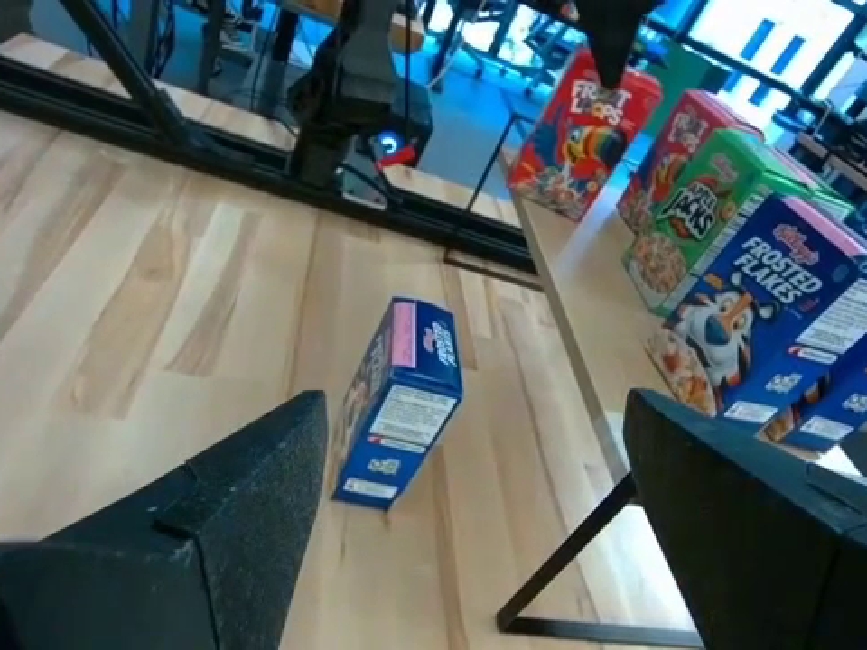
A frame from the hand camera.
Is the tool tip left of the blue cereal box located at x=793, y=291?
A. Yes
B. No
A. Yes

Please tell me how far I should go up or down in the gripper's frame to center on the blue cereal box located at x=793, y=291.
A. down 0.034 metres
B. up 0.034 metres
A. down 0.034 metres

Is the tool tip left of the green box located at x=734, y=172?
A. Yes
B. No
A. Yes

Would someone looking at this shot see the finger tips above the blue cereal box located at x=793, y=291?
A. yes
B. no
B. no

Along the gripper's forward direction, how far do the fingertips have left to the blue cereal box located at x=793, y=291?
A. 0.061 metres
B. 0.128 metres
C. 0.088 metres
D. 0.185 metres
D. 0.185 metres

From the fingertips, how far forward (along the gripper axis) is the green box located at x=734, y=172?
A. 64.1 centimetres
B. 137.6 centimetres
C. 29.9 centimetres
C. 29.9 centimetres

